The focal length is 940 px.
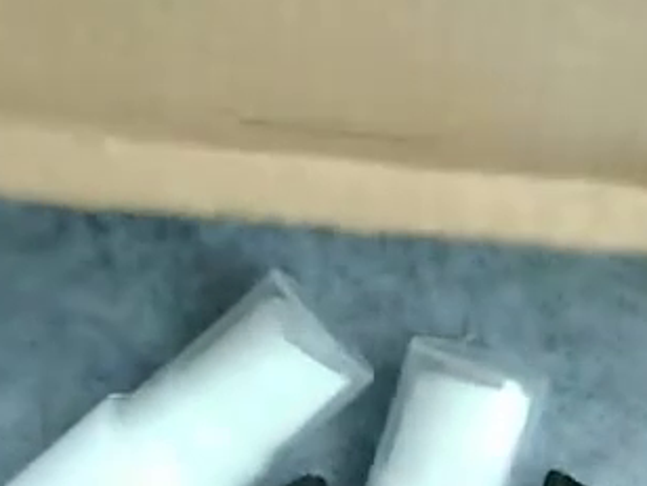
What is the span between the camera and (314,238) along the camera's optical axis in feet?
0.404

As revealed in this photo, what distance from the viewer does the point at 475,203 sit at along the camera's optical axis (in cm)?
8.1

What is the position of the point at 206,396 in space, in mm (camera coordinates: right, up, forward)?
(-13, -18, 109)

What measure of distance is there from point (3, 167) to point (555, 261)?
0.232 ft

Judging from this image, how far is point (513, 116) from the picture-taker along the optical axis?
0.400 feet

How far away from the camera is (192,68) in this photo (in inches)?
4.80

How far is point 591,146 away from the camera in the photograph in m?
0.122

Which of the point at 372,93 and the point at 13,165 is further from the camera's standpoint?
the point at 372,93

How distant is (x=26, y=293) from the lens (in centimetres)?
12.4

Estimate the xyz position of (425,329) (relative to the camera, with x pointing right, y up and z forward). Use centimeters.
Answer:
(1.3, -1.1, 12.4)

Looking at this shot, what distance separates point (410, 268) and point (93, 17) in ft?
0.163

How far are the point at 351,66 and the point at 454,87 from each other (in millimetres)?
13

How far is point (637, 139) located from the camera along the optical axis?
0.122 metres

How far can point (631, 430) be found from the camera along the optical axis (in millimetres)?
124

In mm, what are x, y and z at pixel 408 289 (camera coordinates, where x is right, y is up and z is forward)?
(11, -6, 123)

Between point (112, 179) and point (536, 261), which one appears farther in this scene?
point (536, 261)

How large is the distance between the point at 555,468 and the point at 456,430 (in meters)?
0.026

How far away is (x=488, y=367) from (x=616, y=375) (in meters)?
0.024

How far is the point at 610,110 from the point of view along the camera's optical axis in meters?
0.121

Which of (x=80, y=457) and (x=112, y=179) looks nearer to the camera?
(x=112, y=179)
